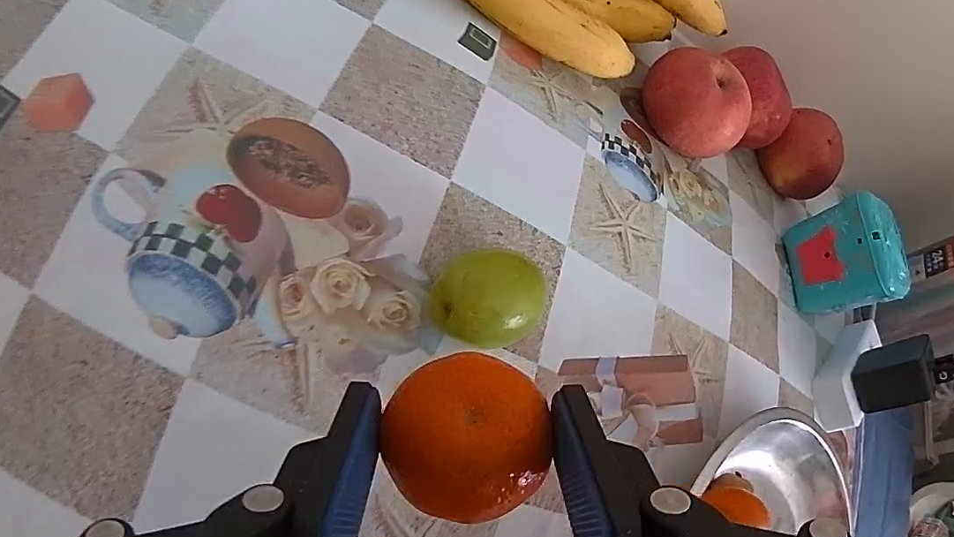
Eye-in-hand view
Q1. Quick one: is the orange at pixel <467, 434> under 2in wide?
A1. Yes

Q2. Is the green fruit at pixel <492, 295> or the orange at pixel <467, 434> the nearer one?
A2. orange

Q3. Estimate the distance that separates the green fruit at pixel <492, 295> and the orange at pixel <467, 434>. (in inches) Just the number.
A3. 3.7

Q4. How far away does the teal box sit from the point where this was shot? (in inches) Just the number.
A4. 12.8

